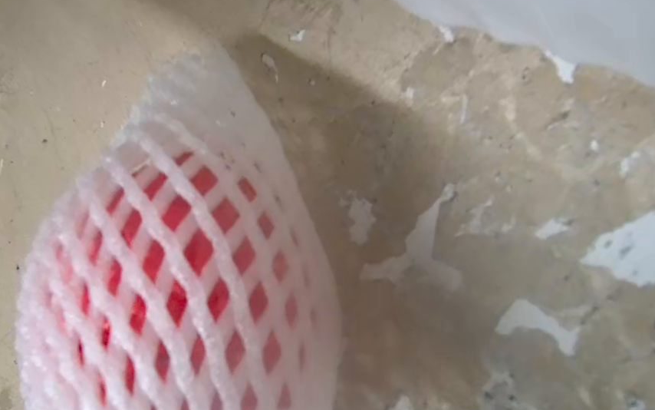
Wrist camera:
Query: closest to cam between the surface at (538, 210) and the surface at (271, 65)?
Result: It's the surface at (538, 210).
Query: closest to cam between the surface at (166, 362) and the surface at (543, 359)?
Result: It's the surface at (166, 362).
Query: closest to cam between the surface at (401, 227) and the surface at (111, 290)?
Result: It's the surface at (111, 290).
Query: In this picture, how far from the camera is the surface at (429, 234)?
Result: 5 in, roughly.
